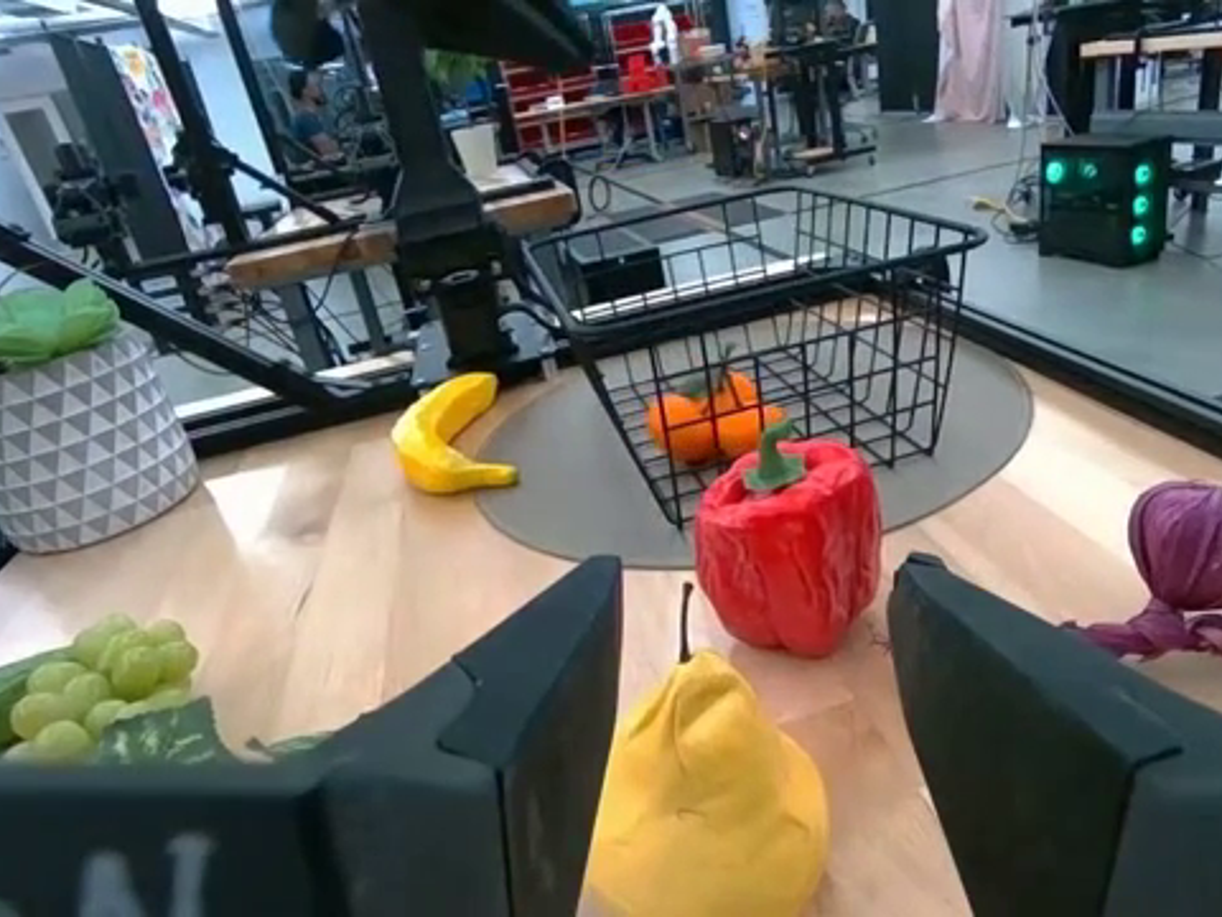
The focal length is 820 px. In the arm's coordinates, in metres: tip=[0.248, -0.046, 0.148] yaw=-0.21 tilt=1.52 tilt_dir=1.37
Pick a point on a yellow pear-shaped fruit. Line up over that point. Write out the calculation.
Yellow pear-shaped fruit: pixel (703, 780)
Where the gripper would land: below the picture
Gap right in the picture: about -0.025 m
Gap up in the picture: about 0.068 m
Picture right, in the arm's axes = (cos(yaw), sin(yaw)) = (cos(-0.21), sin(-0.21)) = (0.978, -0.208)
Picture up, in the arm's axes = (-sin(yaw), cos(yaw)) = (0.208, 0.978)
Move = gap right * picture right + gap up * picture up = -0.025 * (0.978, -0.208) + 0.068 * (0.208, 0.978) = (-0.010, 0.072) m
Target = tip + move = (0.248, -0.046) + (-0.010, 0.072) = (0.238, 0.026) m
Distance to move = sqrt((-0.010)^2 + 0.072^2) = 0.073 m
Lined up to begin with (within 0.02 m)? 0.073 >= 0.02, so no
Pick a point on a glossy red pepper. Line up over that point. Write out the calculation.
Glossy red pepper: pixel (785, 551)
Where the gripper would land: below the picture
Gap right in the picture: about 0.007 m
Gap up in the picture: about 0.178 m
Picture right, in the arm's axes = (cos(yaw), sin(yaw)) = (cos(-0.21), sin(-0.21)) = (0.978, -0.208)
Picture up, in the arm's axes = (-sin(yaw), cos(yaw)) = (0.208, 0.978)
Move = gap right * picture right + gap up * picture up = 0.007 * (0.978, -0.208) + 0.178 * (0.208, 0.978) = (0.044, 0.173) m
Target = tip + move = (0.248, -0.046) + (0.044, 0.173) = (0.292, 0.127) m
Distance to move = sqrt(0.044^2 + 0.173^2) = 0.179 m
Lined up to begin with (within 0.02 m)? 0.179 >= 0.02, so no
